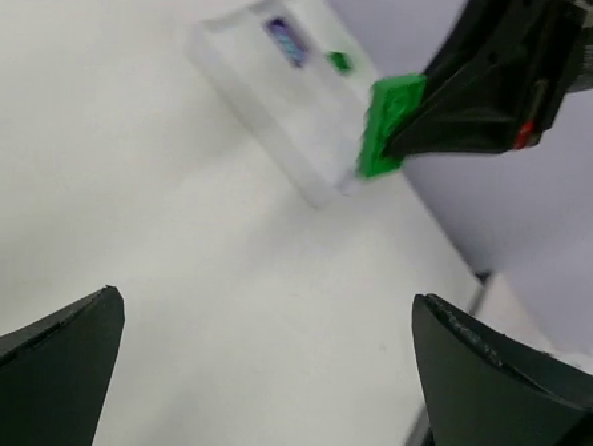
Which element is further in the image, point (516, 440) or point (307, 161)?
point (307, 161)

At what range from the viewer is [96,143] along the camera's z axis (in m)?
0.500

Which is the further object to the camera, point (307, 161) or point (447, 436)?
point (307, 161)

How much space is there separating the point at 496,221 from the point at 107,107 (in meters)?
0.610

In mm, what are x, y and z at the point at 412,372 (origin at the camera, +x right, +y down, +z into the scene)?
(148, 190, 659)

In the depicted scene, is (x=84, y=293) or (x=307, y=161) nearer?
(x=84, y=293)

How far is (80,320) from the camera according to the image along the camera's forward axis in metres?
0.118

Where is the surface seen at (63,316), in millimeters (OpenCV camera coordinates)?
(-53, 21, 116)

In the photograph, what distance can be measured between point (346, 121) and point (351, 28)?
153 millimetres

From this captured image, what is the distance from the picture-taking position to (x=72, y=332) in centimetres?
11.4

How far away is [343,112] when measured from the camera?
2.520 feet

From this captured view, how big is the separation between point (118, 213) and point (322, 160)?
0.998 ft

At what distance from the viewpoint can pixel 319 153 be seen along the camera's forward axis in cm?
70.3

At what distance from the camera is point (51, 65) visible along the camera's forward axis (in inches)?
19.74

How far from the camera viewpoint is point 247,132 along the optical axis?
63.7cm

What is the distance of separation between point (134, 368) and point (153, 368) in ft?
0.055

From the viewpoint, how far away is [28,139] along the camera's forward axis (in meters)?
0.458

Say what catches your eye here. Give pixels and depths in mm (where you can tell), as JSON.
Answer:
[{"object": "purple lego", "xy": [286, 39], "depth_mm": 743}, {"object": "clear-white container", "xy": [275, 89]}]
